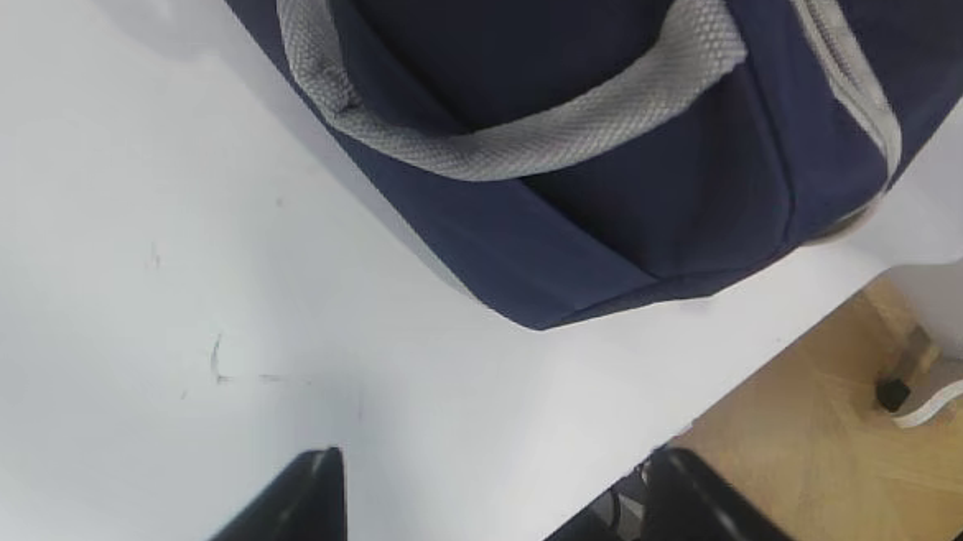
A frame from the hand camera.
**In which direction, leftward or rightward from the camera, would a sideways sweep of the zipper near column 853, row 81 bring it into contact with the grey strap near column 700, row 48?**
leftward

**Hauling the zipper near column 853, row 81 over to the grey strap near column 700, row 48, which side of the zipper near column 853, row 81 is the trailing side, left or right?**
right

